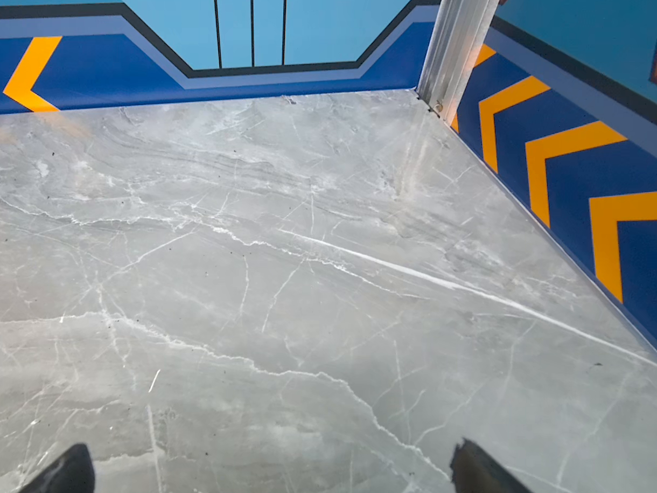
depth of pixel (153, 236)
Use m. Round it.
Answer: 0.24 m
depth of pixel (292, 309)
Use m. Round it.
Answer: 0.22 m
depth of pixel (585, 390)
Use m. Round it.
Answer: 0.21 m
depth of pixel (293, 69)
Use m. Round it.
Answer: 0.43 m
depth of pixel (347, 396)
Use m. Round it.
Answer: 0.19 m
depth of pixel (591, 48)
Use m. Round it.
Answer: 0.33 m
